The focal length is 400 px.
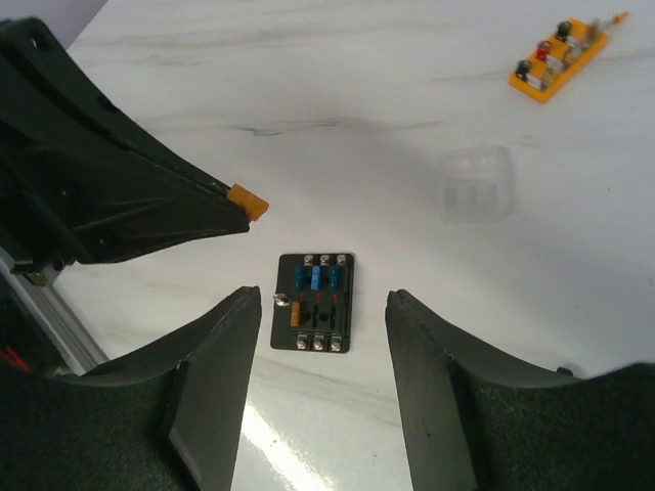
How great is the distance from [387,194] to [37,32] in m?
0.265

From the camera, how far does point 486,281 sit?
0.316 metres

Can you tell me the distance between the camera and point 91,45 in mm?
574

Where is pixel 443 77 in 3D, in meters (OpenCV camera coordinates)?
(0.107, -0.162, 0.379)

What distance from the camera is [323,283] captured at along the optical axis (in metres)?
0.334

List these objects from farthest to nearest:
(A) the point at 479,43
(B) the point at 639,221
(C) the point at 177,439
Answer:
(A) the point at 479,43, (B) the point at 639,221, (C) the point at 177,439

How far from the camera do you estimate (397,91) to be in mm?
390

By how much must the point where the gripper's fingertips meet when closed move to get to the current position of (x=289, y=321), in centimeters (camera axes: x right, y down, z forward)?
(-3.0, 4.6, 20.1)

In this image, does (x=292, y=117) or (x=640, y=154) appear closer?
(x=640, y=154)

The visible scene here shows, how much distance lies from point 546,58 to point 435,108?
0.099 m

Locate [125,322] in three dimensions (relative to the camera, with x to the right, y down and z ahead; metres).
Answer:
(-0.213, 0.078, 0.415)

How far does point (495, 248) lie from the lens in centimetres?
32.1

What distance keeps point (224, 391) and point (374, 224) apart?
10.76 inches

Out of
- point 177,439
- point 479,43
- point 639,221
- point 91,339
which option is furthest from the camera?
point 91,339

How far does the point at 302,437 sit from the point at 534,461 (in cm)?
30.5

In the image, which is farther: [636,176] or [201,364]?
[636,176]

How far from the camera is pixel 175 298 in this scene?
40.3 cm

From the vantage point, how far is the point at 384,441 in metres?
0.305

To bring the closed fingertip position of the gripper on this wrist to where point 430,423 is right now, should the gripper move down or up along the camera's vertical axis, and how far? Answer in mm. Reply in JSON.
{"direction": "down", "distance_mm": 20}

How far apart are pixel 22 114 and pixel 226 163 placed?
0.283m

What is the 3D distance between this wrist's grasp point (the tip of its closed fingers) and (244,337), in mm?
36

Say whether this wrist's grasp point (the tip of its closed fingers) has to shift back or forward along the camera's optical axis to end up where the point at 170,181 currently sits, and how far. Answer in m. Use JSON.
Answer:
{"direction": "forward", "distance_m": 0.030}

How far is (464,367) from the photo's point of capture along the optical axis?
7.5cm

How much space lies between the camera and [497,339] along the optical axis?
301mm

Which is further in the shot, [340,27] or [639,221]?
[340,27]

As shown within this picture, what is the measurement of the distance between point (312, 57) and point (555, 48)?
0.235 m

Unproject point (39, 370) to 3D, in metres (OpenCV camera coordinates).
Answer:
(-0.306, 0.129, 0.418)
